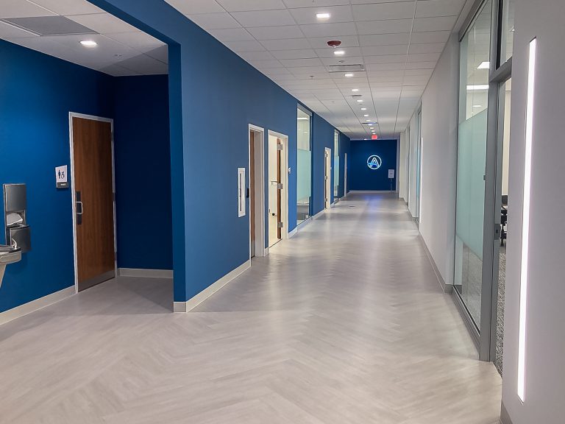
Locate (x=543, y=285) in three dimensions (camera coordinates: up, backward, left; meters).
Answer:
(-0.32, -2.25, -1.15)

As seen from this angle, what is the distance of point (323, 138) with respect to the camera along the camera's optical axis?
50.9 feet

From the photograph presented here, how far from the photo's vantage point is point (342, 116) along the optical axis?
48.6 feet

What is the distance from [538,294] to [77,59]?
5.46 meters

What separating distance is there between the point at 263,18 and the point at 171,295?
3.23 meters

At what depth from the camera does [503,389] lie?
2.93m

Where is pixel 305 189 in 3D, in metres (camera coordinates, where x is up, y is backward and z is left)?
(0.57, -12.88, -0.59)

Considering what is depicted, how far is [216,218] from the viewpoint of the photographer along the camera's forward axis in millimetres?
6184

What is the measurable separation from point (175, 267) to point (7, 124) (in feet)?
7.13

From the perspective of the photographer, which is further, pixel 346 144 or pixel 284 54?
pixel 346 144

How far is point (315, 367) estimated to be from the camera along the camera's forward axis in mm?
3762

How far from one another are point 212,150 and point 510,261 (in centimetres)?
391

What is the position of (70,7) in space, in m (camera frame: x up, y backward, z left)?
(1.67, -4.16, 1.73)

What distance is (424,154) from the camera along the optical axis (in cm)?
957

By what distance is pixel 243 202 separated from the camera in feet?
23.9

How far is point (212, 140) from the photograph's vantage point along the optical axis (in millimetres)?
5949

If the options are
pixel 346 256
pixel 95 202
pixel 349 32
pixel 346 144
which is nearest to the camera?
pixel 349 32

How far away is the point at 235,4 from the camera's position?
4.61 meters

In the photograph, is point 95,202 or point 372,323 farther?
point 95,202

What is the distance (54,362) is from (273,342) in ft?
5.66

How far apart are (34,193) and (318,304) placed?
3.26 m

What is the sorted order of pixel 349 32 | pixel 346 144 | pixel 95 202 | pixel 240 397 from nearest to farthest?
pixel 240 397, pixel 349 32, pixel 95 202, pixel 346 144

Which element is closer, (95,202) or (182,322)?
(182,322)
